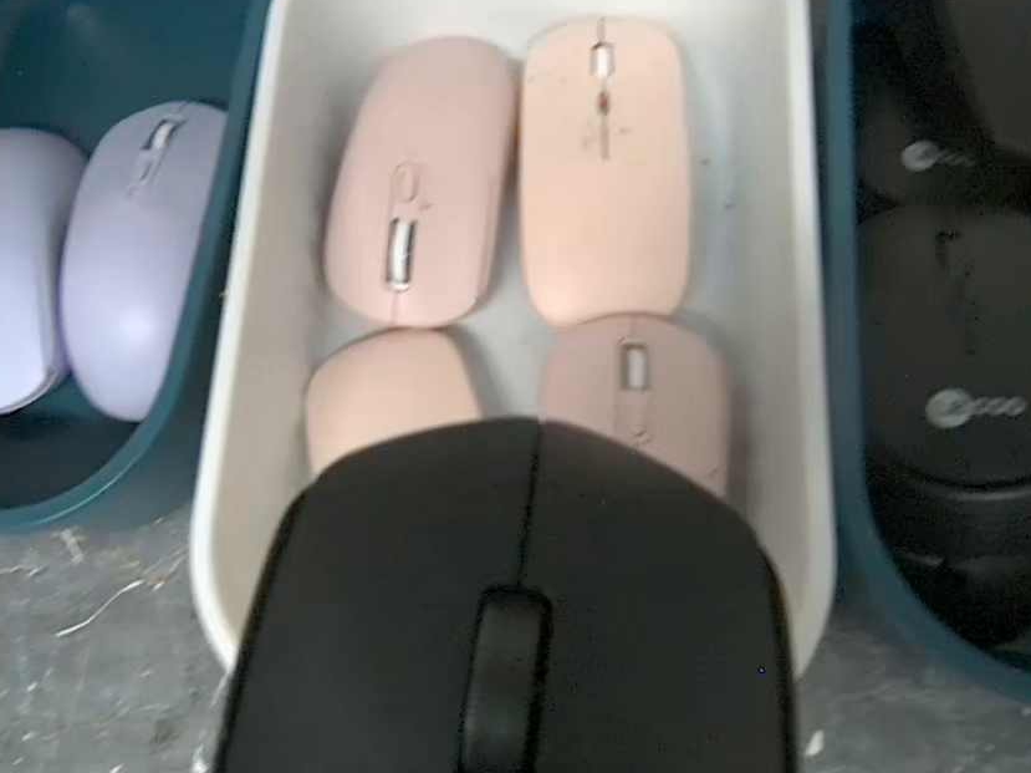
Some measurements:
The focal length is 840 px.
the pale pink oval mouse at (416, 208)_width ... 2.1 inches
longest side of the pale pink oval mouse at (416, 208) ... 3.9 inches
